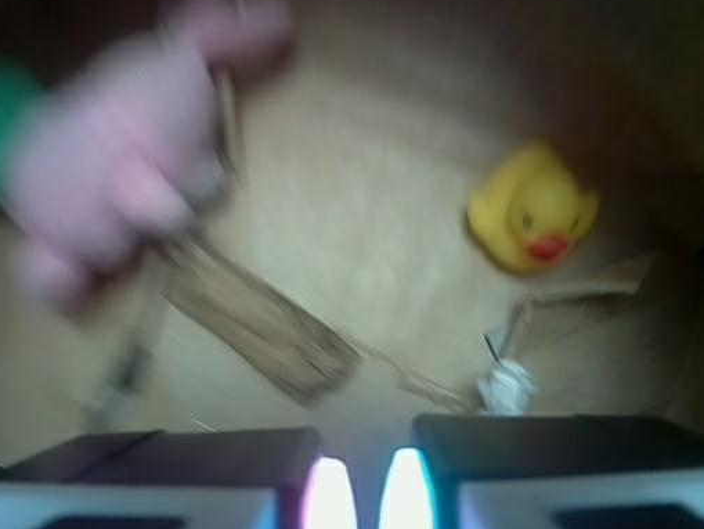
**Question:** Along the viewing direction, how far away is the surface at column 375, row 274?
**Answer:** 0.14 meters

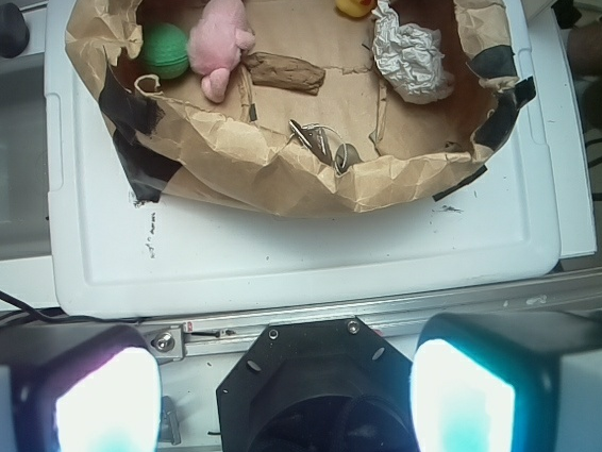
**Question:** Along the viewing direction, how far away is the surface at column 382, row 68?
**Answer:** 0.26 meters

